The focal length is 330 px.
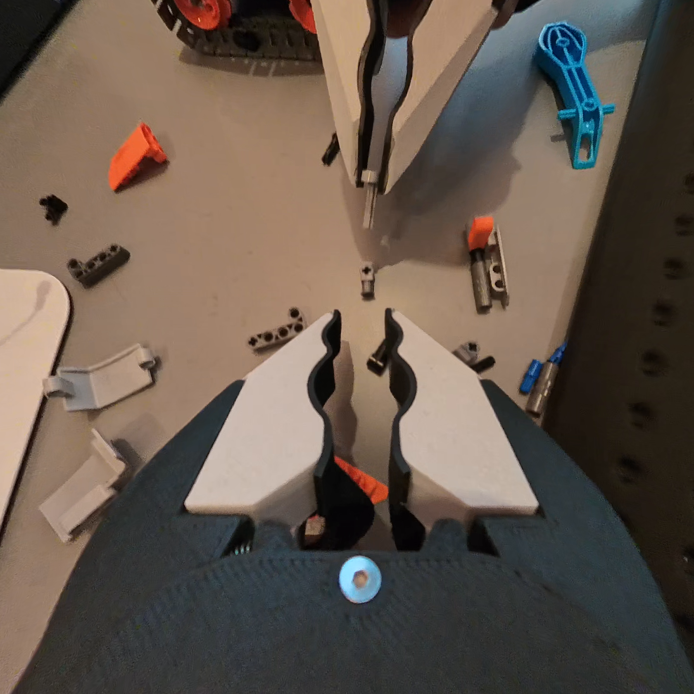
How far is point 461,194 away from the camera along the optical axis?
18.4 centimetres

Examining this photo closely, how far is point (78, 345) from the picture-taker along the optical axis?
0.195 metres

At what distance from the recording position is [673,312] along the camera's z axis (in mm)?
129

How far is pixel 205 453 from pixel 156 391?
12.7 centimetres

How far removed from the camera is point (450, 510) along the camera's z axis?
6.3cm

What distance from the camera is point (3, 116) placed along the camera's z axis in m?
0.251

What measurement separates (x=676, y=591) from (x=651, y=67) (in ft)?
0.807

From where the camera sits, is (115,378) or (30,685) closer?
(30,685)

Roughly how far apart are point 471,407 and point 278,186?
7.06 inches

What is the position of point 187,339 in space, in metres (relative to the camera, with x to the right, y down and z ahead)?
(-0.086, -0.004, 0.186)

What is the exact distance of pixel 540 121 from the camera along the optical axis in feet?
0.618

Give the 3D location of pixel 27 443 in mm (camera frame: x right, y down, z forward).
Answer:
(-165, 50, 181)

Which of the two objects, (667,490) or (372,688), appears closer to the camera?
(372,688)

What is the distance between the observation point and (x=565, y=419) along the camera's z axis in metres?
0.135

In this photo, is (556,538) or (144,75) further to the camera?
(144,75)

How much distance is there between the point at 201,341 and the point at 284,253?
0.067 meters

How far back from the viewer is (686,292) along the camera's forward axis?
130 millimetres

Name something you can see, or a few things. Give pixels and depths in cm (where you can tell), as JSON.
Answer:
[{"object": "orange wedge", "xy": [136, 158], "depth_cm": 20.8}, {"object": "small grey connector", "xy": [367, 278], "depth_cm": 17.1}, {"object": "black pin", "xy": [377, 357]}, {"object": "grey table", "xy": [232, 235], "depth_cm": 19.9}]
